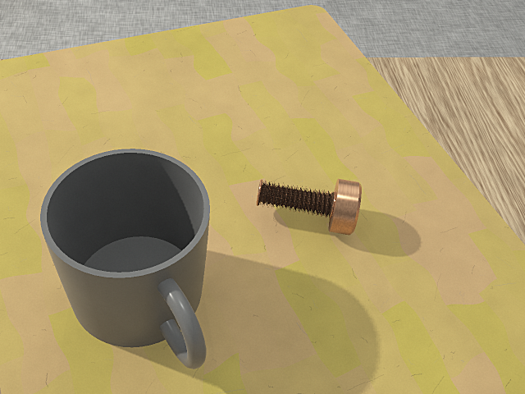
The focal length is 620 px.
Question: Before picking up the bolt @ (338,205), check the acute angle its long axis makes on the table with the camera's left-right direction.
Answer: 9°

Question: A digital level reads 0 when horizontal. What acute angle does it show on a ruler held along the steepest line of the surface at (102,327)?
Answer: 87°

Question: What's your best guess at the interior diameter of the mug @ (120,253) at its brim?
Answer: 84 millimeters

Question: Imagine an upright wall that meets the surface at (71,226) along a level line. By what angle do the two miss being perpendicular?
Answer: 87°

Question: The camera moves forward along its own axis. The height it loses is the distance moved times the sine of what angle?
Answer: 49°

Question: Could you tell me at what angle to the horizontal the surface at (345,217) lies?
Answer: 62°

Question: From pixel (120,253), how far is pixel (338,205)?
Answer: 149 millimeters

